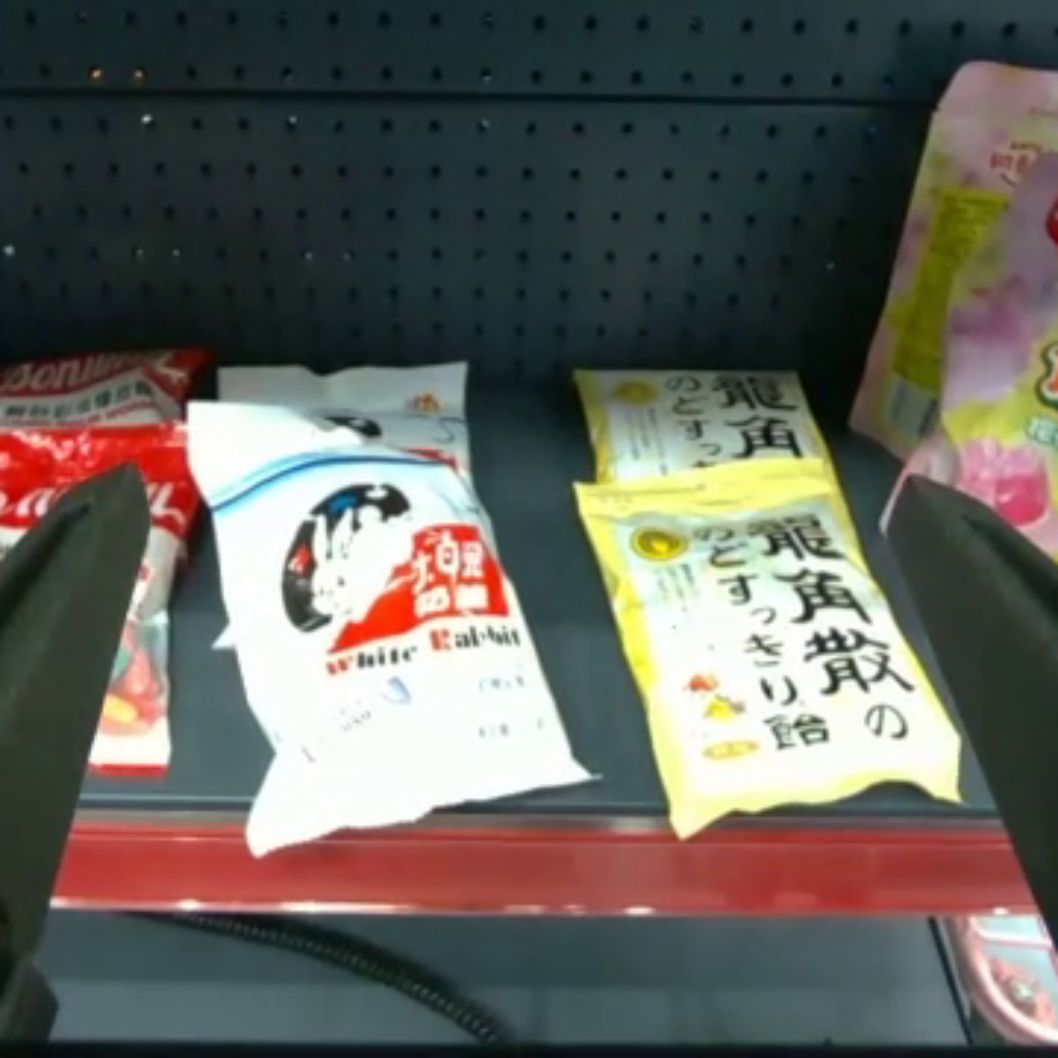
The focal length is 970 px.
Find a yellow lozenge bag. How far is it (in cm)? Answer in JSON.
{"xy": [792, 703], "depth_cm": 35.0}
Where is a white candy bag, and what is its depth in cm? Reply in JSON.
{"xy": [401, 700], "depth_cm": 32.9}
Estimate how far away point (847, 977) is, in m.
0.619
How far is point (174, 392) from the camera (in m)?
0.475
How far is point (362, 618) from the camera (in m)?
0.355
